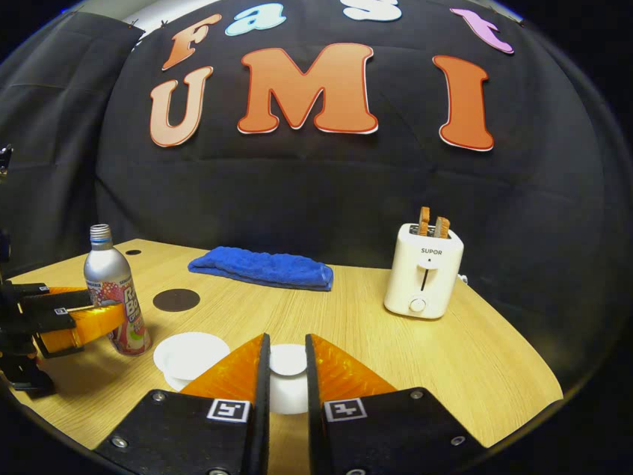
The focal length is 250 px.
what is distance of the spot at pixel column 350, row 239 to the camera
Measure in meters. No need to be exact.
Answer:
0.64 m
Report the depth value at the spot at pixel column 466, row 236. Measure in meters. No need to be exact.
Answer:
0.54 m
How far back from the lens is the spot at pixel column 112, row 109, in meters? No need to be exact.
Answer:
0.64 m
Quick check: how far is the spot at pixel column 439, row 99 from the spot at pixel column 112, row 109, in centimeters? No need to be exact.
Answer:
129 cm
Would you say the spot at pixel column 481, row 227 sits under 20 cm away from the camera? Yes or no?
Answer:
no
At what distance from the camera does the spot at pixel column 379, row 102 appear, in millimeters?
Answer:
480 mm
